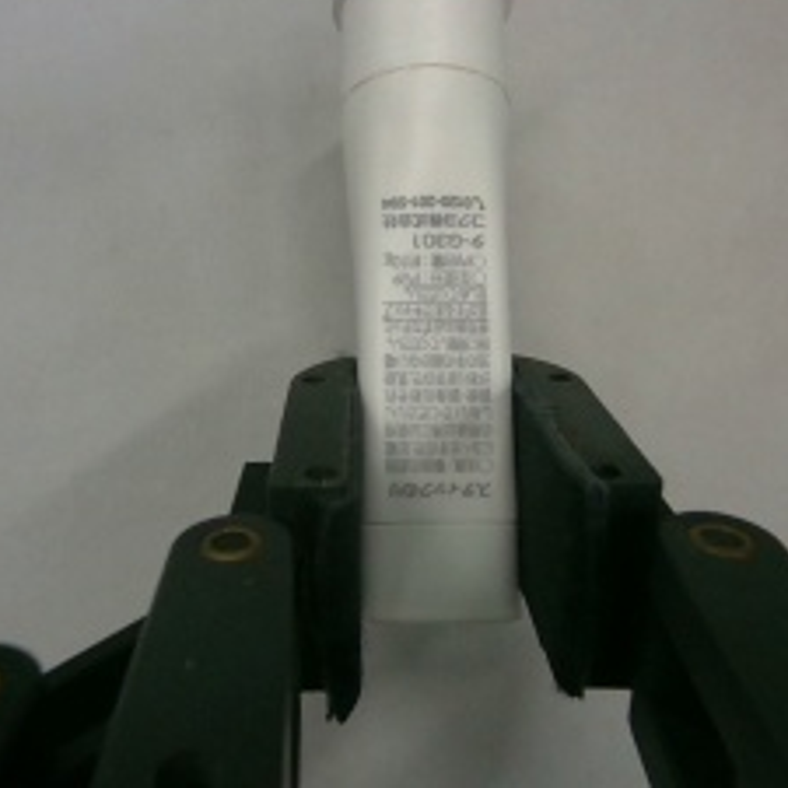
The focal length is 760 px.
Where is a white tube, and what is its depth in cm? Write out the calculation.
Pixel: (432, 299)
Endpoints: (354, 286), (505, 283)
Span in the image = sqrt((505 - 354)^2 + (286 - 283)^2) = 151 px
Physical span ≈ 1.7 cm
Depth = focal length * physical span / span in the image = 760 * 1.7 / 151 = 8.6 cm
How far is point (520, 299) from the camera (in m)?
0.131
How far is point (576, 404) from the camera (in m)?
0.082
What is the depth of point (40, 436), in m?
0.115
